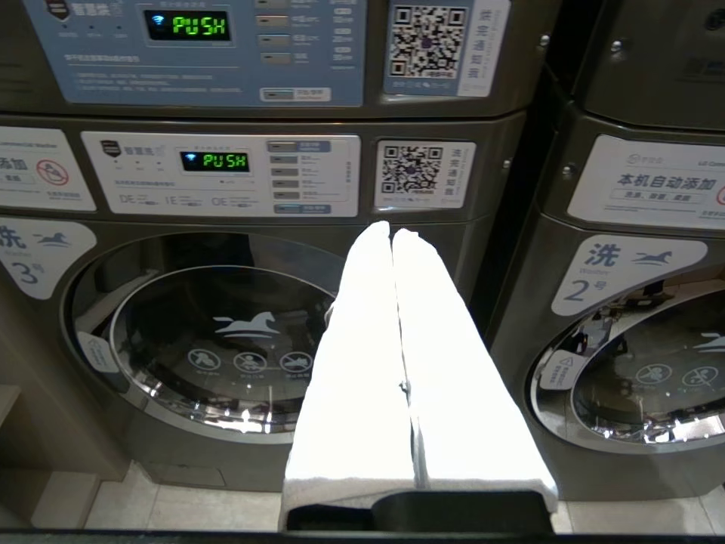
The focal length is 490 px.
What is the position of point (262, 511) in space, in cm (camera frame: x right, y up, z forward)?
(-23.7, -56.4, 115.7)

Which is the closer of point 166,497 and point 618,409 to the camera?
point 618,409

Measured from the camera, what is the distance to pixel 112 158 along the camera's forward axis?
0.50 metres

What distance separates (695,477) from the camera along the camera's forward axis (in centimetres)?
111.3

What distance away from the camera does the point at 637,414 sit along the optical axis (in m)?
0.90

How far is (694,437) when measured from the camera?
0.93 m

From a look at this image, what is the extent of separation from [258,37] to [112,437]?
3.229ft

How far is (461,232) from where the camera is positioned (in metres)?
0.60

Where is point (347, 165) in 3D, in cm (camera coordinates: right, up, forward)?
(-1.6, 10.9, 51.4)

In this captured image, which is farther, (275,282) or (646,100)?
(275,282)

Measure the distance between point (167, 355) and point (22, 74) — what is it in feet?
1.55

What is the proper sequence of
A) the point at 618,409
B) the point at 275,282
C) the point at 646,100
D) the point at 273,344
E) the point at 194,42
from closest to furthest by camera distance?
the point at 194,42, the point at 646,100, the point at 275,282, the point at 273,344, the point at 618,409

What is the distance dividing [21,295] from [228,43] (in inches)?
19.59

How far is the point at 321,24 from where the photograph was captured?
0.41 meters

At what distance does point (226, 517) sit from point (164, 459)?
0.21m

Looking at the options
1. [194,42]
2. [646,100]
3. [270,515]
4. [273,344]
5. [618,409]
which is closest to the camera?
[194,42]

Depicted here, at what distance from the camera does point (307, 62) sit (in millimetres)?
432

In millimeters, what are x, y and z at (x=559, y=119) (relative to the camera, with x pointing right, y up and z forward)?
(211, 164, 541)

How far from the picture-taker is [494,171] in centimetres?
54.8

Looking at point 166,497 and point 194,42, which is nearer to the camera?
point 194,42

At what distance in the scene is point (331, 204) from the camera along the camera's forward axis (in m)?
0.55

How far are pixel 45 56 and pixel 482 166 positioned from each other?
0.42 metres

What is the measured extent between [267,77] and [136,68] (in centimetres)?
11.6
